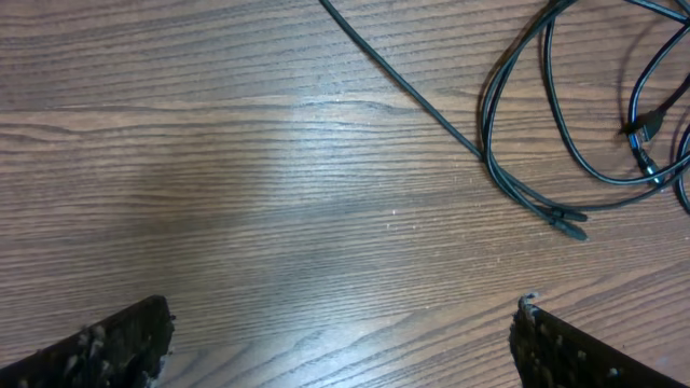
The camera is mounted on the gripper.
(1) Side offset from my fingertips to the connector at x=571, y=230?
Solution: Around 18.7 centimetres right.
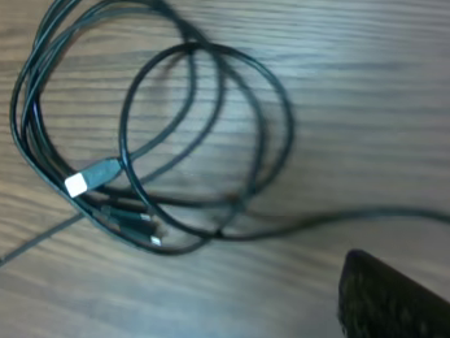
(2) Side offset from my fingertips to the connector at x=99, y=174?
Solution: Around 5.0 centimetres left.
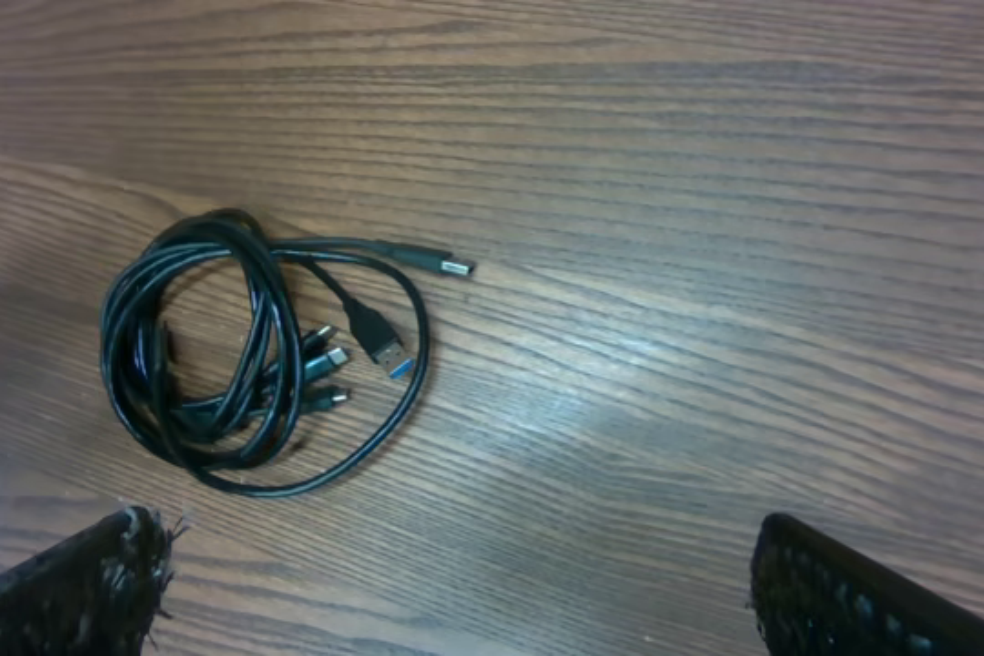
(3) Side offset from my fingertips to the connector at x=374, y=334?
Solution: Around 4.5 centimetres left.
